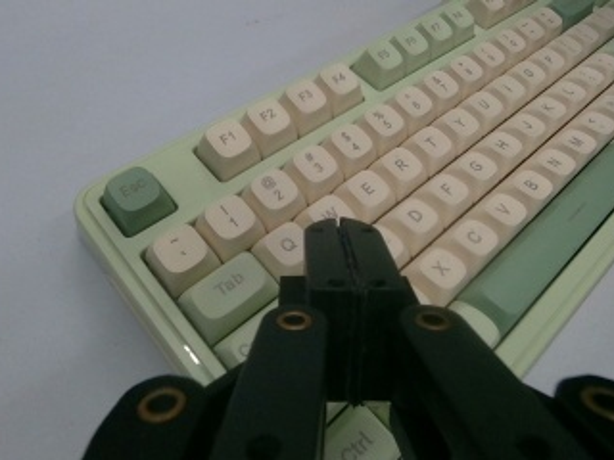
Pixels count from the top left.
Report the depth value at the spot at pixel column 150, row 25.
9.9 in

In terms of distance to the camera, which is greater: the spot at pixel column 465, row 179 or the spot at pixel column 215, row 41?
the spot at pixel column 215, row 41

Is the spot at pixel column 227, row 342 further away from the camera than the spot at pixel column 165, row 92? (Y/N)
N

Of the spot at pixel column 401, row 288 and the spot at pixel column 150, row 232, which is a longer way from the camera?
the spot at pixel column 150, row 232

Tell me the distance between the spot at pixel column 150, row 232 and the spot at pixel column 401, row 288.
3.6 in

